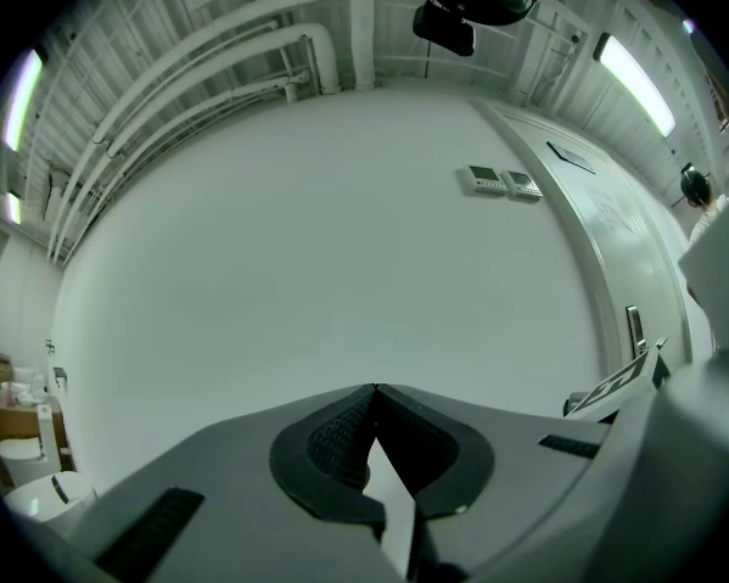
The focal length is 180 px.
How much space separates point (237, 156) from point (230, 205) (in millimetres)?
286

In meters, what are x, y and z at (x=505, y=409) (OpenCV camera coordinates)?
(0.203, 0.170, 0.195)

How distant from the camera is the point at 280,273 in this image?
29.4 centimetres

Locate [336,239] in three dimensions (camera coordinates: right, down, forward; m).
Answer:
(-0.048, -0.090, 0.309)

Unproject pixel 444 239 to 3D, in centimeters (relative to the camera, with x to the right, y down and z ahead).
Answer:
(13.8, -9.1, 29.6)

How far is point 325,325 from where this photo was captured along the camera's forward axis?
0.846 ft

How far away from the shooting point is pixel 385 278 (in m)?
0.28

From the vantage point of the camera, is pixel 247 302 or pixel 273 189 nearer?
pixel 247 302

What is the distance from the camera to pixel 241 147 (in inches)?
19.92

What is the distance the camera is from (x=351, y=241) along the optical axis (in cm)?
30.4

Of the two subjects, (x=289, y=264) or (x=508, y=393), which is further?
(x=289, y=264)

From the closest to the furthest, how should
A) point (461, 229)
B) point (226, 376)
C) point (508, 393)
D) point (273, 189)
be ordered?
point (508, 393) < point (226, 376) < point (461, 229) < point (273, 189)

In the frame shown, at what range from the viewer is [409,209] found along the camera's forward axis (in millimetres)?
322

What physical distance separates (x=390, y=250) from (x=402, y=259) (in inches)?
1.03

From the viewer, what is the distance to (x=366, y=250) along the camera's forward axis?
0.971ft

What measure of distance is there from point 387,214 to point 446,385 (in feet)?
0.96

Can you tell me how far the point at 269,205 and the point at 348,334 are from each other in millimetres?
327

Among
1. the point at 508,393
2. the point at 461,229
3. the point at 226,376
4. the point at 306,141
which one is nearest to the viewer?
the point at 508,393

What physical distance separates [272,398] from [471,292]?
0.34 metres

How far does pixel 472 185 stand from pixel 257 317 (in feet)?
1.62

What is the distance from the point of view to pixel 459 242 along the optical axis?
0.957 ft

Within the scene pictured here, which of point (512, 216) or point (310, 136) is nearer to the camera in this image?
point (512, 216)

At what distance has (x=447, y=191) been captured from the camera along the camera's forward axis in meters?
0.34
